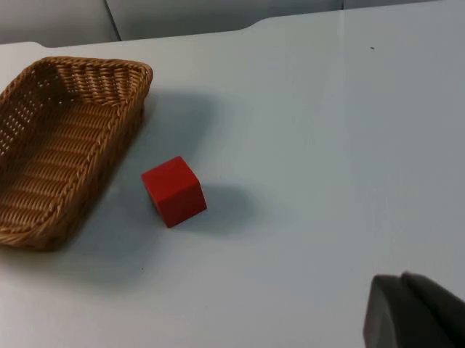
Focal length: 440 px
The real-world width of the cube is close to 5.1 centimeters.
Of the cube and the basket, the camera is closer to the cube.
